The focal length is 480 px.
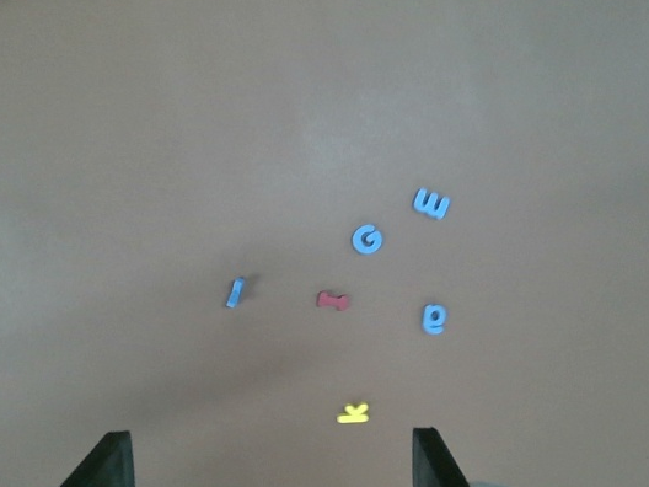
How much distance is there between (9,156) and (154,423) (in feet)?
1.115

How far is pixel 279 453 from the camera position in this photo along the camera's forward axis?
0.549 m

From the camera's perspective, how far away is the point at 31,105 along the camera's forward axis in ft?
1.649

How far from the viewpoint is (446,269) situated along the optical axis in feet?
1.777

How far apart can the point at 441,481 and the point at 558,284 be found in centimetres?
49.4

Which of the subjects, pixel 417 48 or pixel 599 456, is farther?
pixel 599 456

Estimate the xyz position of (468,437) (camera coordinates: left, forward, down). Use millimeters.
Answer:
(-171, 559, 230)

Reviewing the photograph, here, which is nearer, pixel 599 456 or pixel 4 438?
pixel 4 438

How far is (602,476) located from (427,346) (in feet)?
0.898

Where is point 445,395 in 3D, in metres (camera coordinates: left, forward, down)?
(-0.141, 0.553, 0.178)

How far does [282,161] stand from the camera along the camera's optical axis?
0.522 meters

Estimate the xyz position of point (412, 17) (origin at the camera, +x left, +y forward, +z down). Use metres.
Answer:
(-0.093, 0.515, -0.238)

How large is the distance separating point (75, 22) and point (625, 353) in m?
0.715

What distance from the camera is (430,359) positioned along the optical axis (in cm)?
54.9

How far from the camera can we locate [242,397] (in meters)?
0.541

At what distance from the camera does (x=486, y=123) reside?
1.738ft

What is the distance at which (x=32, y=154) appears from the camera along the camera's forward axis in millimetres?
507

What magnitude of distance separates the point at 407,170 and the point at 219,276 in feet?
0.784

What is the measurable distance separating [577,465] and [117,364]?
55.8cm

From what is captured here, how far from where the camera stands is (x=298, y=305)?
536mm
